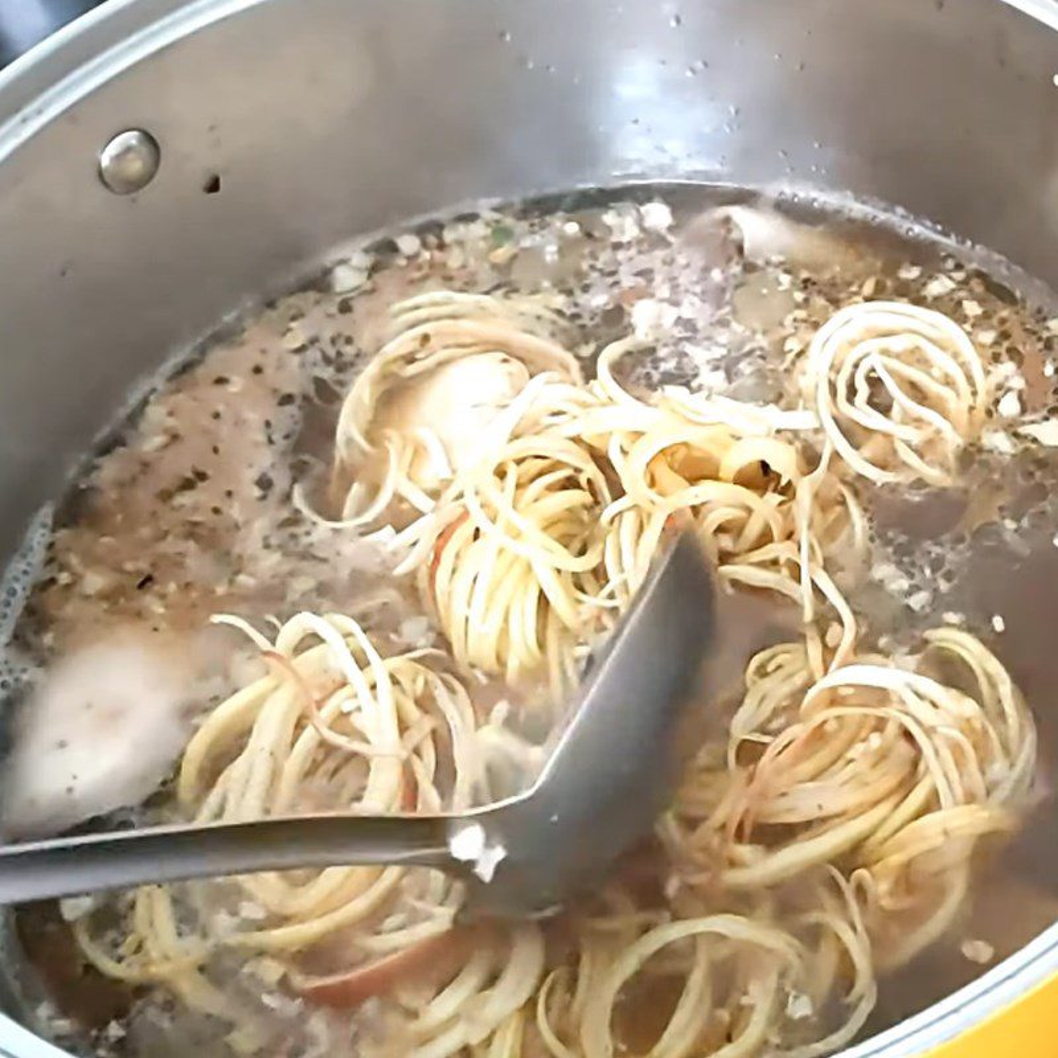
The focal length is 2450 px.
Operator: How far is the metal rivet on pot from where the picture was taken, in centimetres? Roughly is fine.
Robot: 54
